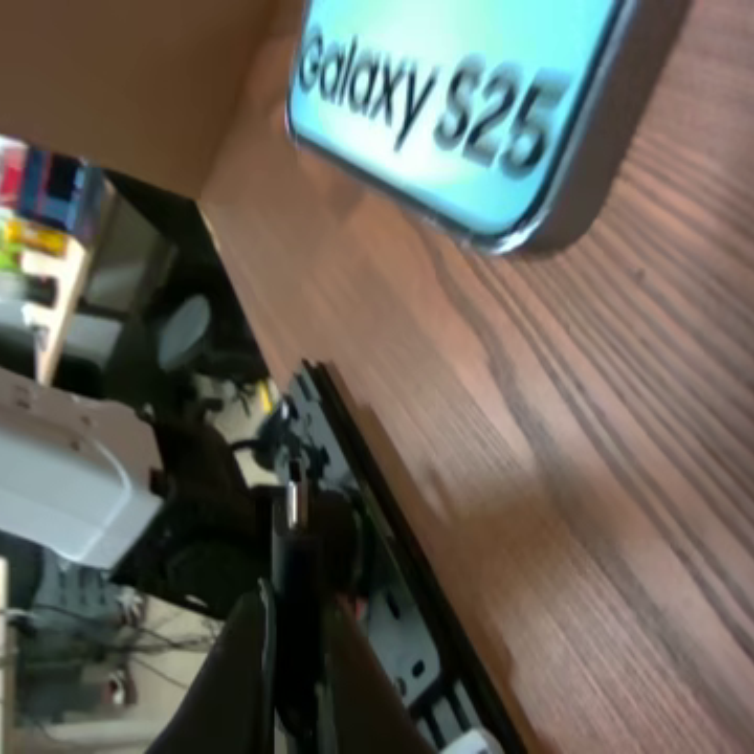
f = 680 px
How should I move, left or right, to get my gripper in line with the phone? right
How far forward must the end effector still travel before its fingertips draw level with the phone in centimeters? 0.7 cm
